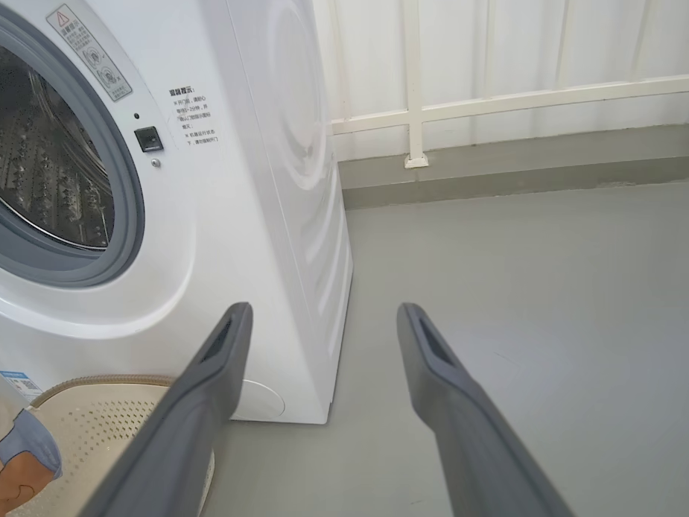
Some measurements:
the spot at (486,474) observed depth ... 6 cm
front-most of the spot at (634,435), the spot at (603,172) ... The spot at (634,435)
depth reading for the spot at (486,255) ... 83 cm
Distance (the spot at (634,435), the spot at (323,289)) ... 43 cm
